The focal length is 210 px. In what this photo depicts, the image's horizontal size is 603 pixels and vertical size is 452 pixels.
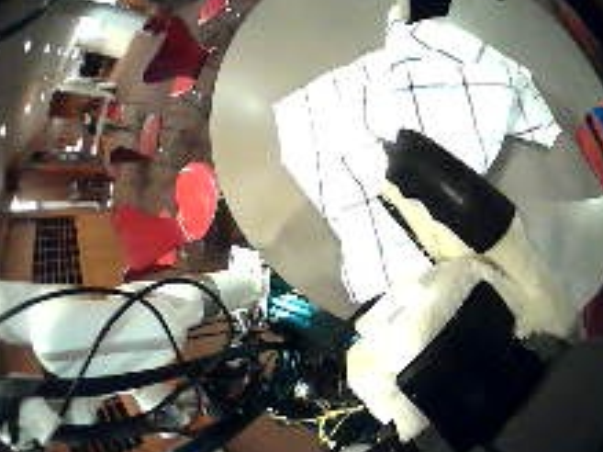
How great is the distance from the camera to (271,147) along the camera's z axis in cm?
38.7

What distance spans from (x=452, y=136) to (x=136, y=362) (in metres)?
0.42

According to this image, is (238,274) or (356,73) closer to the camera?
(356,73)

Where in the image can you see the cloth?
(411, 111)

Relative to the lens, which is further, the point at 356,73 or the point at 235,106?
the point at 235,106

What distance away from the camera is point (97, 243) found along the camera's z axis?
2.56 m

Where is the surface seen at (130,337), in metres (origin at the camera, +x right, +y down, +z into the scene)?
(-0.190, 0.119, 0.167)

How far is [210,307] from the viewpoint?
352mm

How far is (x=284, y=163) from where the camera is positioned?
0.37 meters

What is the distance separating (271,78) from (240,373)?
2.189 feet

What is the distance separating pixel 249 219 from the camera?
0.41m

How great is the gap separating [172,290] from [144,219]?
0.96 meters

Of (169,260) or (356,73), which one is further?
(169,260)

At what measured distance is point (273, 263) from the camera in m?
0.37

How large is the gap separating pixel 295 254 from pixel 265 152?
203 millimetres

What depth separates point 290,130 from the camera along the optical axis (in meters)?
0.36

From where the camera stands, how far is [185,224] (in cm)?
109.2

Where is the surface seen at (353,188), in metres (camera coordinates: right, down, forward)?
(0.065, -0.047, 0.260)
